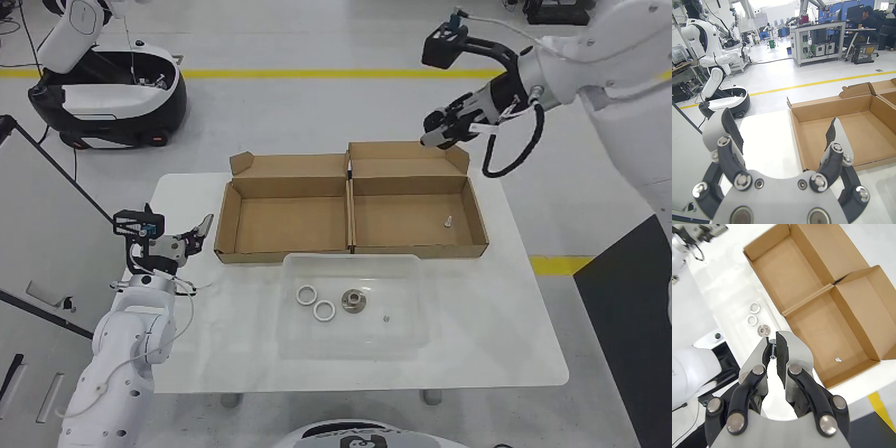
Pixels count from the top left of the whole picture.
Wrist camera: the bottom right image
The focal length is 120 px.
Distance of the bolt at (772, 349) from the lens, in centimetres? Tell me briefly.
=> Maybe 12.4 cm.
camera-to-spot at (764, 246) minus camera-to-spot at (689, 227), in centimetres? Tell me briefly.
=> The spot at (764, 246) is farther by 17.0 cm.
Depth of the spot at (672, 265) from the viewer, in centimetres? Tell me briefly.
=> Roughly 39.3 cm.
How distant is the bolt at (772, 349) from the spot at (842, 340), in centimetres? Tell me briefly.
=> It comes to 43.6 cm.
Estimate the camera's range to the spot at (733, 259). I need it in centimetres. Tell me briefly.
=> 57.2 cm, roughly.
